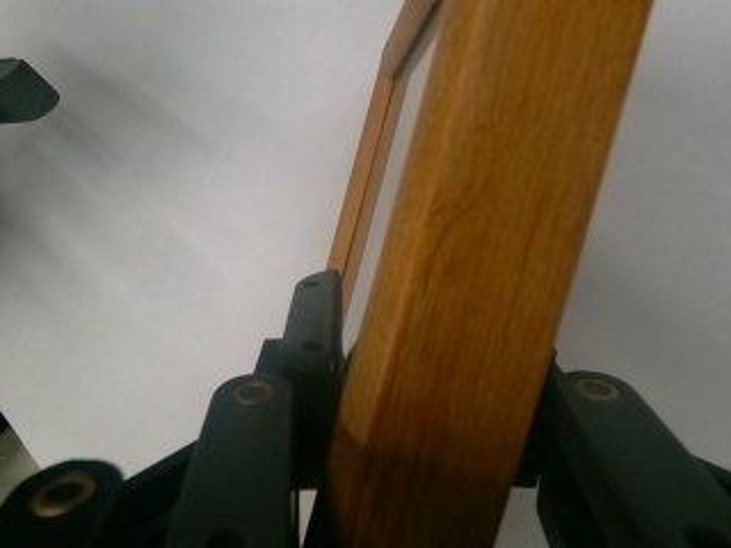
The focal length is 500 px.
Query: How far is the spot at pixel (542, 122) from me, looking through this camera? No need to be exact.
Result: ~6 cm
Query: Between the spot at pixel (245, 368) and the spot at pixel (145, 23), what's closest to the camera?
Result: The spot at pixel (245, 368)
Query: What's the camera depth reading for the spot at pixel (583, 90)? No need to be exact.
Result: ~6 cm
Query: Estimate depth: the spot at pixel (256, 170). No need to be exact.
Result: ~21 cm
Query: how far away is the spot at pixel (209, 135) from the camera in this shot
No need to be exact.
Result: ~22 cm
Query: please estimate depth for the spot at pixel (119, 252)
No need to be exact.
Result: ~23 cm
